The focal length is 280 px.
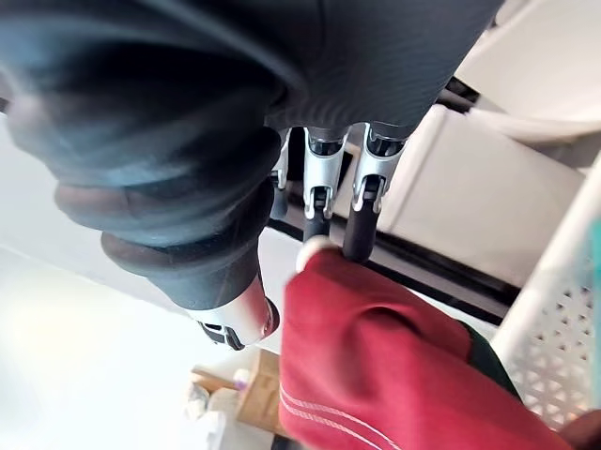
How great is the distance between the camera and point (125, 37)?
0.120ft

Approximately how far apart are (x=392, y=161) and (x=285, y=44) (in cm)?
8.2

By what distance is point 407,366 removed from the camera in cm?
8.9

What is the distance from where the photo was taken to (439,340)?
9.5 cm

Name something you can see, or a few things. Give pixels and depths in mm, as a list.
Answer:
- red cloth (376, 356): 95 mm

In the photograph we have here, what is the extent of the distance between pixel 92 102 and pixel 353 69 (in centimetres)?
4.9

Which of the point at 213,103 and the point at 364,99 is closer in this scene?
the point at 213,103

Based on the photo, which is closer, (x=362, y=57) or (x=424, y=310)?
(x=362, y=57)

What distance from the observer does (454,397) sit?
0.08 meters

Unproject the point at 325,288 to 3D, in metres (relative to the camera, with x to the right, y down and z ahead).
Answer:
(0.013, 0.021, 0.114)

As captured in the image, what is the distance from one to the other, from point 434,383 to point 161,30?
0.11 metres

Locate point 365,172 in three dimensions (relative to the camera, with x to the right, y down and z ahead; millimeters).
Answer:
(32, -28, 123)

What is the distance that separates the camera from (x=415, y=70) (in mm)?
64

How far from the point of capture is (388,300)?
10.2 centimetres

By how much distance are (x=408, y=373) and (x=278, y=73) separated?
0.295 feet

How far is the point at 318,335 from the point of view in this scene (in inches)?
4.15

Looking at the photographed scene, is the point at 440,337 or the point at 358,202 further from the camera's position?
the point at 358,202

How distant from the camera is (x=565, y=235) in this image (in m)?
0.16
